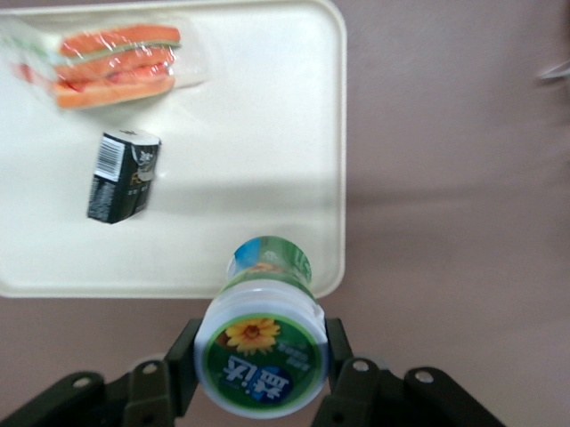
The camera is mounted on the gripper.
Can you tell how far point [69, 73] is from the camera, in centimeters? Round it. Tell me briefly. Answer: Point [69, 73] is at a depth of 22 centimeters.
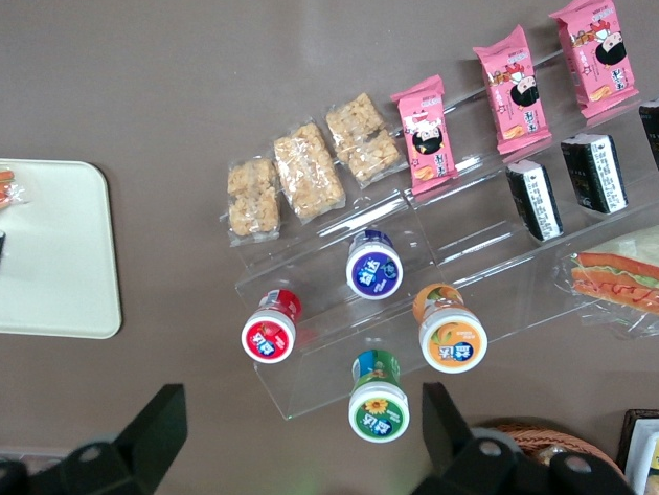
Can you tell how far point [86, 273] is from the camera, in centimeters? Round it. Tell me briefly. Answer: Point [86, 273] is at a depth of 60 centimeters.
